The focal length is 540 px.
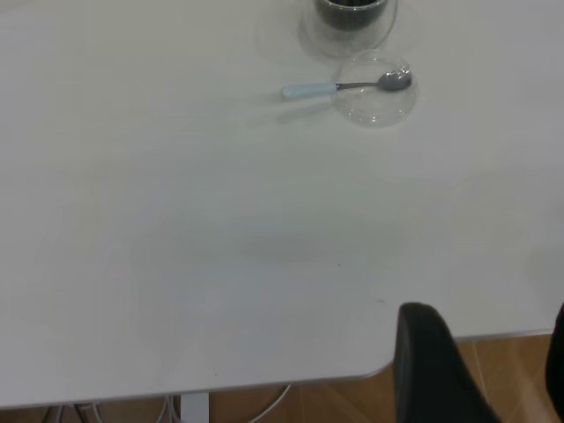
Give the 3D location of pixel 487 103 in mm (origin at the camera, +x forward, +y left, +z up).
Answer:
(565, -207, 119)

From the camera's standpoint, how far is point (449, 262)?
0.493m

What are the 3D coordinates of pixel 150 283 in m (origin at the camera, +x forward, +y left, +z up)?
(0.487, 0.124, -0.059)

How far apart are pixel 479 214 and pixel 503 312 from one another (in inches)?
3.72

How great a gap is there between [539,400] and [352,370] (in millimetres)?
1029

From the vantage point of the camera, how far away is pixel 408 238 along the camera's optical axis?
0.503m

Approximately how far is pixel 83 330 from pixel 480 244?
36.2 cm

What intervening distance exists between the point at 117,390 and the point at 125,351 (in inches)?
1.27

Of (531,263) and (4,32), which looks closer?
(531,263)

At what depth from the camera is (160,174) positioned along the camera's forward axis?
53.4 cm

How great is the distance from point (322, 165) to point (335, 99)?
8.1 cm

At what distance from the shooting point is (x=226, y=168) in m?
0.536

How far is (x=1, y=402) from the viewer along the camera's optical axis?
1.466 ft

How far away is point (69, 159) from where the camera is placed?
21.33 inches

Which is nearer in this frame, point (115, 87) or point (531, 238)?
point (531, 238)

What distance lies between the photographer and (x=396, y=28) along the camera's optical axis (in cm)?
61.0

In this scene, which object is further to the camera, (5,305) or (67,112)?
(67,112)

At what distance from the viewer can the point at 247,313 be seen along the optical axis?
0.474 meters

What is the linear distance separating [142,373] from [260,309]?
0.364 ft

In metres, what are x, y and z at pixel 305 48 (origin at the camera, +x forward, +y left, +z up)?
(0.599, -0.019, 0.188)

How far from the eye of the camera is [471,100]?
1.862 ft
